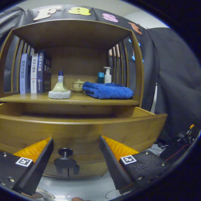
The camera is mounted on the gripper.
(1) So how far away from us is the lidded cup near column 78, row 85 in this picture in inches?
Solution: It's roughly 18.7 inches from the lens.
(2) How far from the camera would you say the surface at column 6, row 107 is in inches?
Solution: About 7.9 inches from the camera.
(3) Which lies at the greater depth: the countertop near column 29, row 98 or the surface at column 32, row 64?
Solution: The surface at column 32, row 64 is deeper.
